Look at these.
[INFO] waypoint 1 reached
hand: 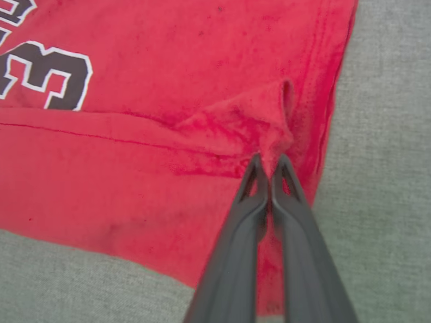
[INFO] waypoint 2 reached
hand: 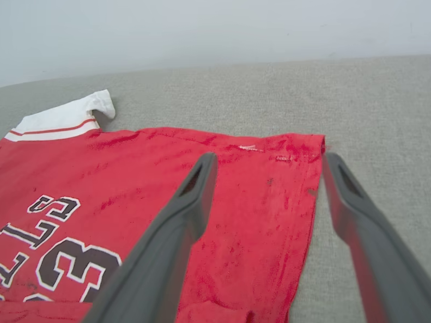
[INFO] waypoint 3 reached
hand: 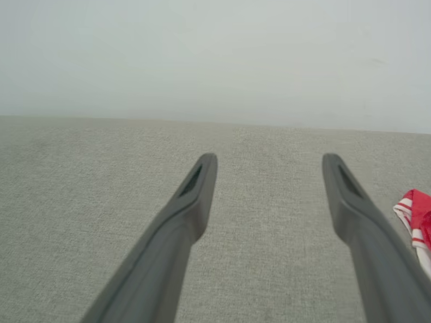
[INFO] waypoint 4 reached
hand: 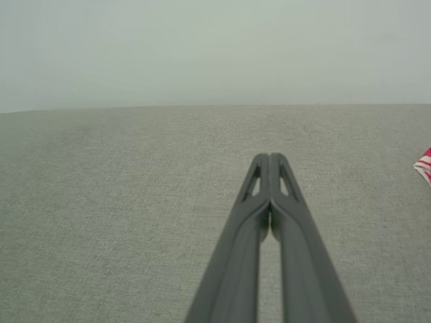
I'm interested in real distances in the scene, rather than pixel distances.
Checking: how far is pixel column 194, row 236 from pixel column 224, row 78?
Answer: I get 46.1 cm.
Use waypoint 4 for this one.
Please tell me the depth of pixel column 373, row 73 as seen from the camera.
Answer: Somewhere near 52.4 cm.
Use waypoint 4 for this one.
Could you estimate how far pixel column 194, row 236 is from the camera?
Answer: Close to 25.6 cm.
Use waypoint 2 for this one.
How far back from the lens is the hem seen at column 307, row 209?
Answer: 21.3 cm or so.
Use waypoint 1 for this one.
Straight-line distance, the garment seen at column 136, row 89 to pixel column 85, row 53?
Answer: My estimate is 4.6 cm.
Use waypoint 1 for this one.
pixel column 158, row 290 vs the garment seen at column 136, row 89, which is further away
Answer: That would be the garment seen at column 136, row 89.
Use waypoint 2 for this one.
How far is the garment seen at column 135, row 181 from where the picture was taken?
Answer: Roughly 29.3 cm.
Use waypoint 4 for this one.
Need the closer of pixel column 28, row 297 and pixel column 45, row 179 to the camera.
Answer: Pixel column 28, row 297 is closer.
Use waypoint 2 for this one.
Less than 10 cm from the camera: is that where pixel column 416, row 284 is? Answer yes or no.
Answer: yes
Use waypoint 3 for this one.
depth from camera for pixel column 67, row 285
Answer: Depth: 24.3 cm.
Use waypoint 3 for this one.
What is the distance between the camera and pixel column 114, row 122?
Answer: Its depth is about 49.7 cm.
